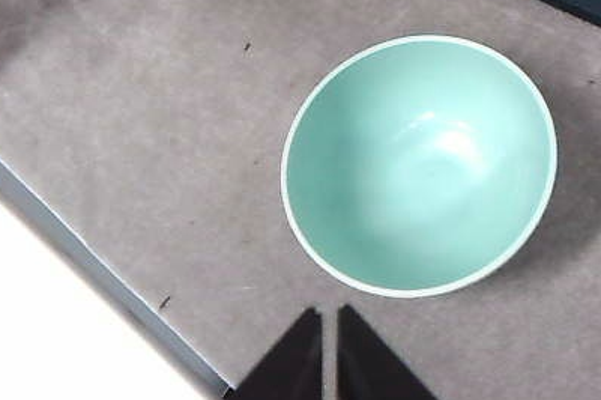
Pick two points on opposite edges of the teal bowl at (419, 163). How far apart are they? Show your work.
Physical size ≈ 11.8 cm
Edge pixels: (281, 166), (556, 166)
Apparent size = 556 - 281 = 275 px
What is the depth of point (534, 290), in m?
0.308
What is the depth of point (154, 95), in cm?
42.4
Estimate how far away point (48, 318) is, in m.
0.393
